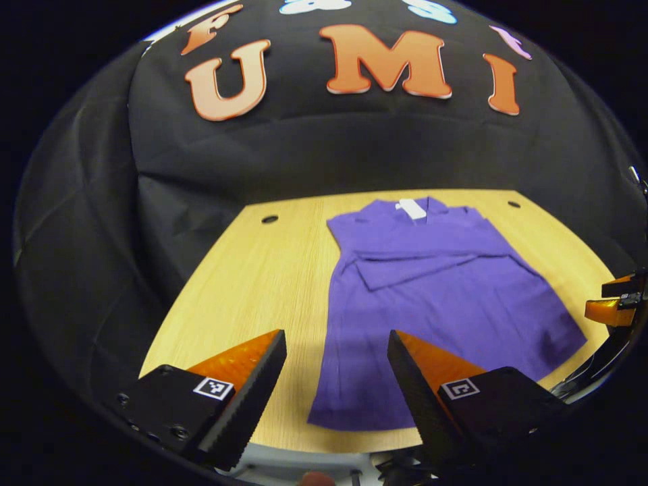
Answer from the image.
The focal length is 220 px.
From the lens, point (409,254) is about 41 cm away.
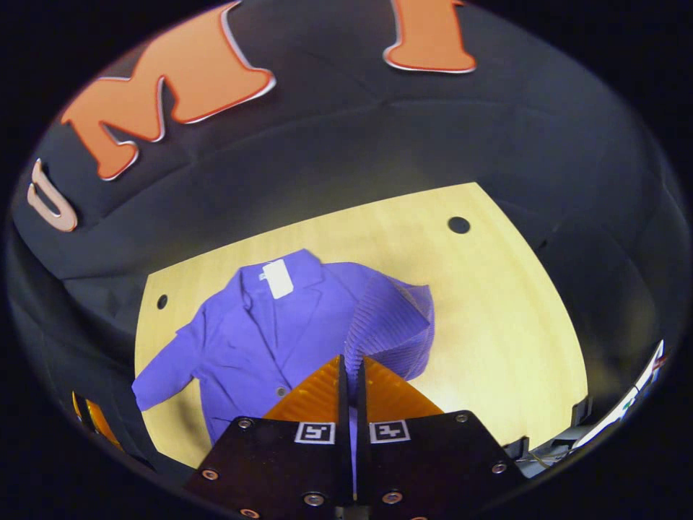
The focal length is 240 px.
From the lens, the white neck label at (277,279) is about 47 cm away.
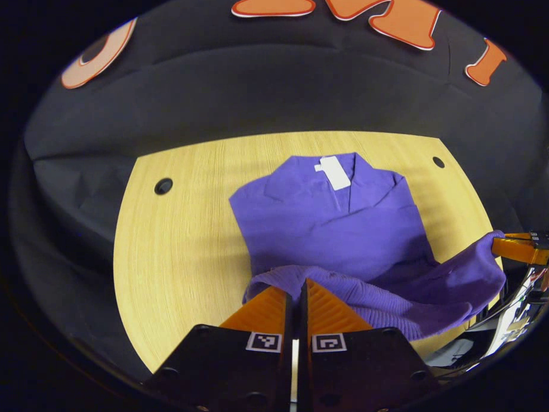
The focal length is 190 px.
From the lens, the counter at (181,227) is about 40 cm away.
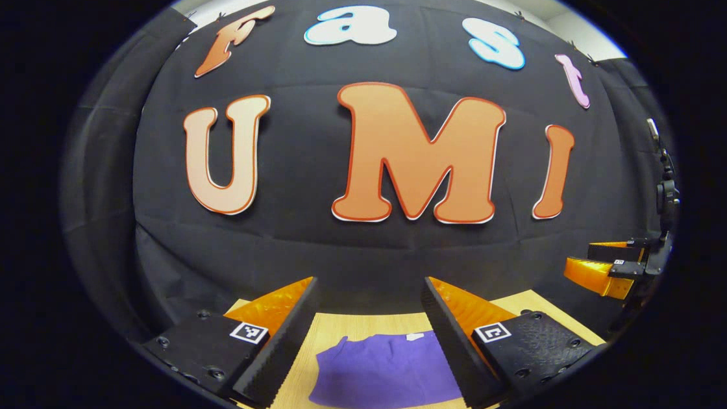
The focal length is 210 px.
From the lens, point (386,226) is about 47 cm away.
